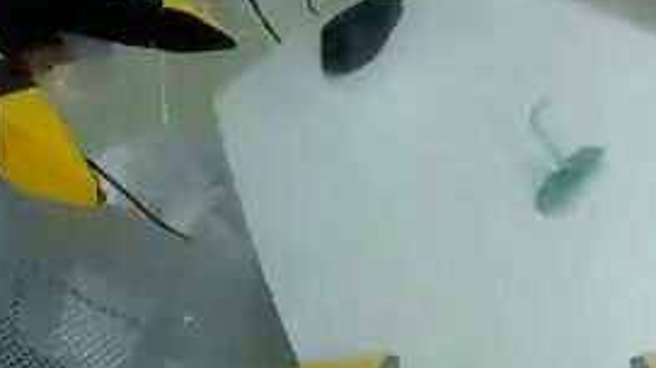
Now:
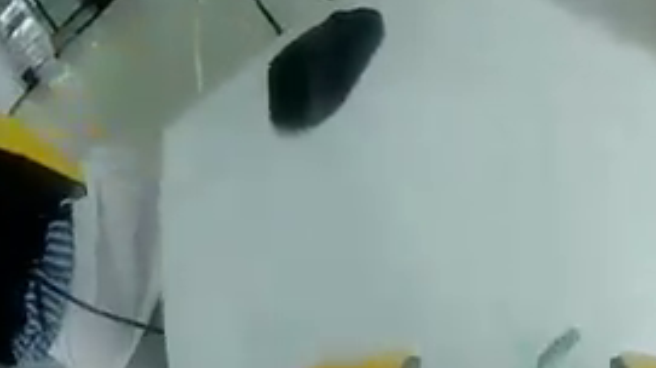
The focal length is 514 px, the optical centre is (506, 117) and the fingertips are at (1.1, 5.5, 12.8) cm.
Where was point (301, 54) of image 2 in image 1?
[342, 23]
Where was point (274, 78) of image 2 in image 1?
[325, 37]
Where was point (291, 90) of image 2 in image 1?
[336, 48]
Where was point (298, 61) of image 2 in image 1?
[341, 28]
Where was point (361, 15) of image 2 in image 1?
out of view
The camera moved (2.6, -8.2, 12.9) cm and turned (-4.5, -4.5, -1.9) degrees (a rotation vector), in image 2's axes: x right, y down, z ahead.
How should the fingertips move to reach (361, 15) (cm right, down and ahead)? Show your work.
Same point in image 1: out of view, so can't triangulate
Depth by eye ≈ 33.4 cm
Right of the camera ≈ -9.8 cm
Down from the camera ≈ -6.9 cm
From the fingertips = (right, down, depth) - fingertips = (-9.8, -6.9, 33.4) - (1.1, 5.5, 12.8) = (-10.9, -12.4, 20.6) cm
Between the fingers? no
